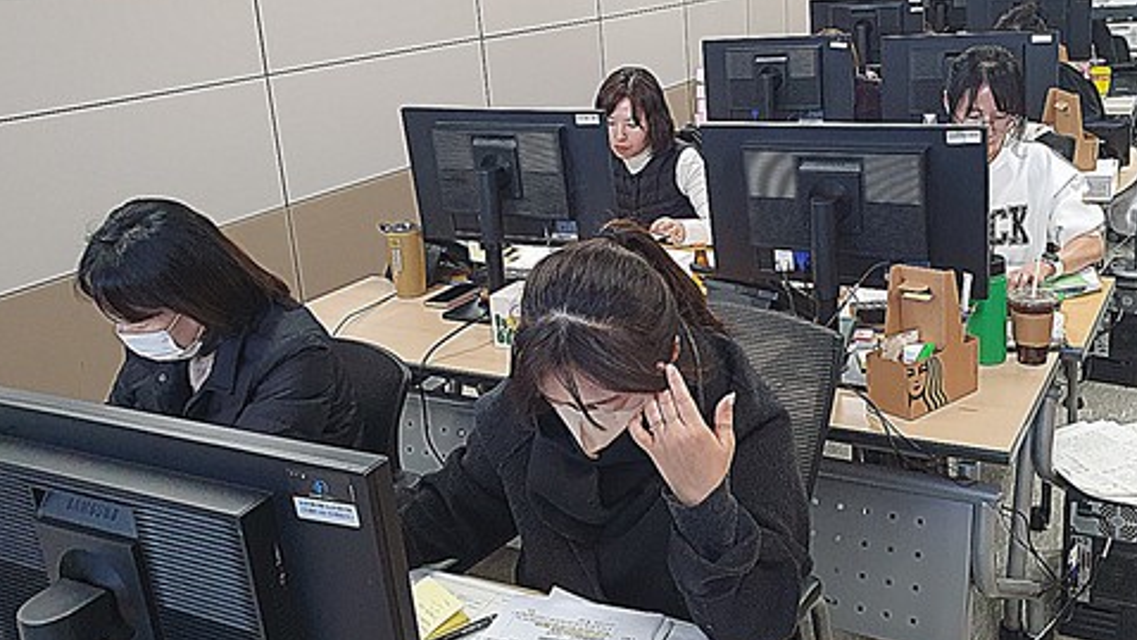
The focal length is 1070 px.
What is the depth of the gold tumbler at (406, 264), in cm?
281.6
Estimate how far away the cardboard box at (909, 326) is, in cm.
199.1
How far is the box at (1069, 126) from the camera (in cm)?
362.2
